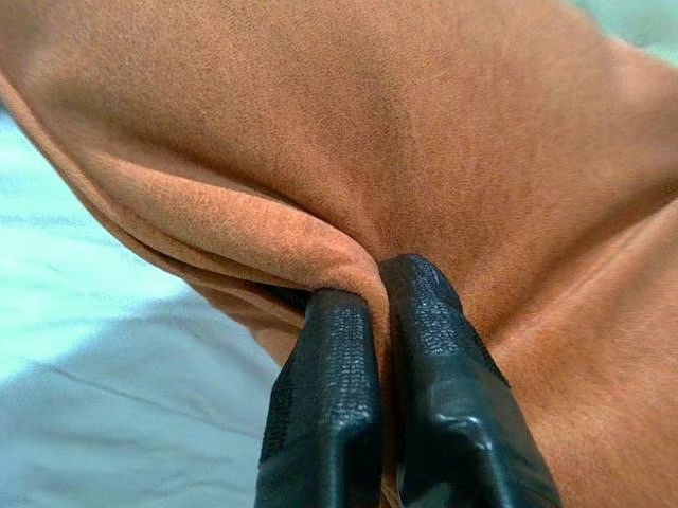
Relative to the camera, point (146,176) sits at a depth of 9.0 centimetres.
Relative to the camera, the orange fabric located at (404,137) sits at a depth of 9.9 centimetres.
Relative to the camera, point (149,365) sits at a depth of 34.8 centimetres.
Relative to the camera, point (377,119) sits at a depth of 9.7 centimetres.
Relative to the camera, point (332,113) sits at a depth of 9.4 centimetres.
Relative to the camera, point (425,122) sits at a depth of 10.0 centimetres.
